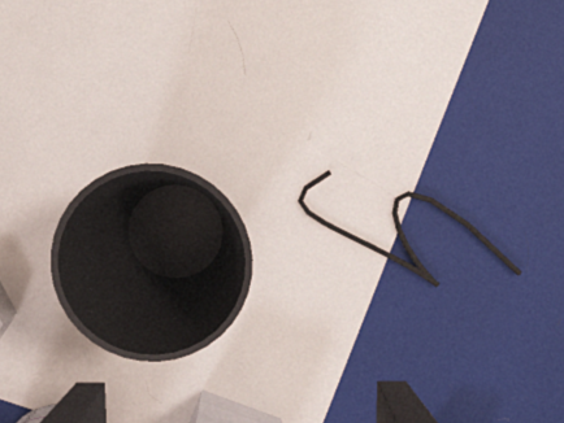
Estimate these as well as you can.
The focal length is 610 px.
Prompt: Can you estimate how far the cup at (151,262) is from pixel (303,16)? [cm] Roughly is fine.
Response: around 15 cm

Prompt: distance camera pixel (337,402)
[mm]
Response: around 344 mm

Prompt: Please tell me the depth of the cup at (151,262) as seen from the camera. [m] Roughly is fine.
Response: around 0.32 m

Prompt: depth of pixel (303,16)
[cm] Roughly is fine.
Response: around 32 cm

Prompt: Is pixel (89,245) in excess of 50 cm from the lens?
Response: no

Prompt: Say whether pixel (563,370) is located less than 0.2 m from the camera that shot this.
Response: no

